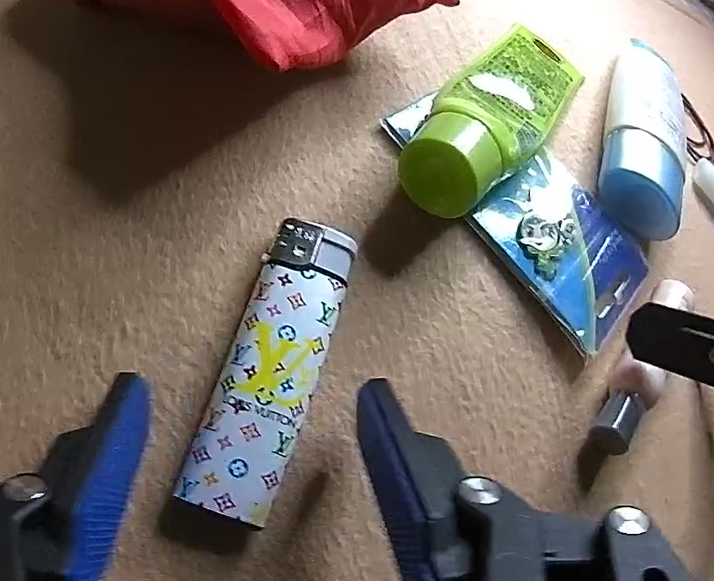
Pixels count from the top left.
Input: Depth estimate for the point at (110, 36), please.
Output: 16.4 centimetres
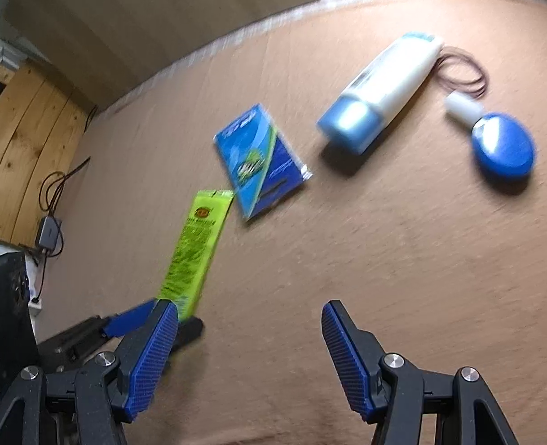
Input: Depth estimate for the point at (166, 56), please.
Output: 41.5 centimetres
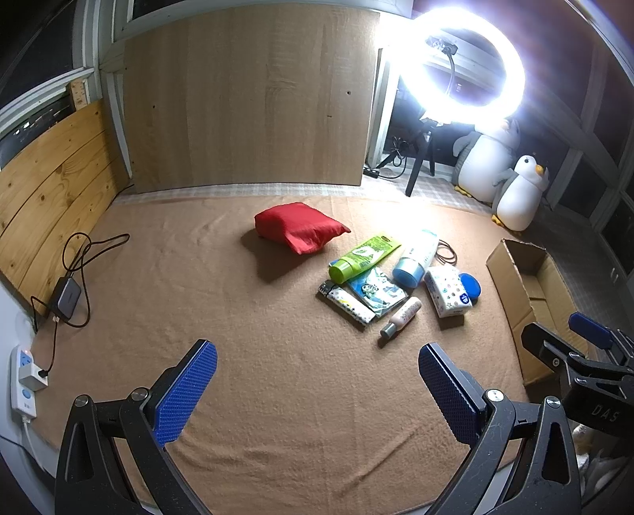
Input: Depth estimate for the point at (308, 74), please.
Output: 36.0 centimetres
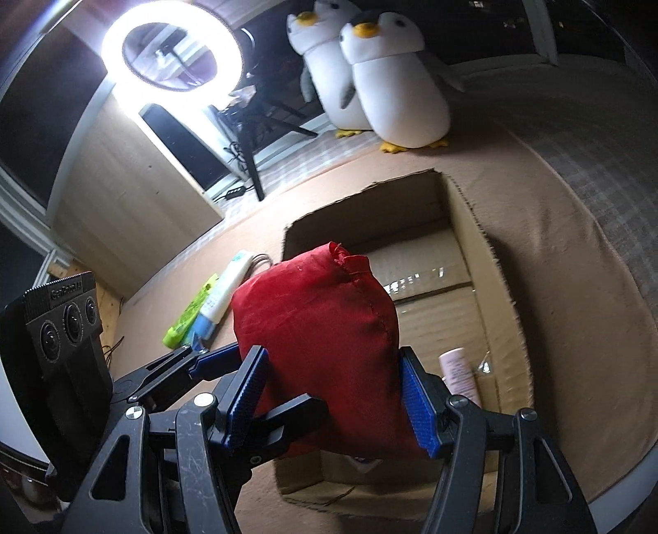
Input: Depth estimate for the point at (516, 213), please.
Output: 20.4 centimetres
